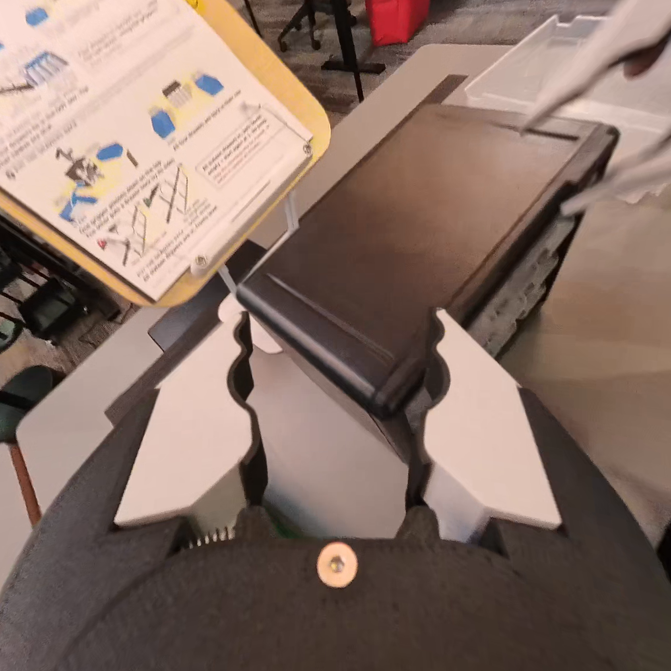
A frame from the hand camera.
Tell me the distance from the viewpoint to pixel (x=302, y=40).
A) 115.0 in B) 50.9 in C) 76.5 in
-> A
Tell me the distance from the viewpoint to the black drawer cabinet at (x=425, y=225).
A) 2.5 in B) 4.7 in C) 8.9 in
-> C
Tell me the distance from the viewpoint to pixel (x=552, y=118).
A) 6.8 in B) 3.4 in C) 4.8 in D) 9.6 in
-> D
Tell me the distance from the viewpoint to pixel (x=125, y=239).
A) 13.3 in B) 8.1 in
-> A
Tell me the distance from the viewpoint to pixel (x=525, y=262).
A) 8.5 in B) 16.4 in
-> A
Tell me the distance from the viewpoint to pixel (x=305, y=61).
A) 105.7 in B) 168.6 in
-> A
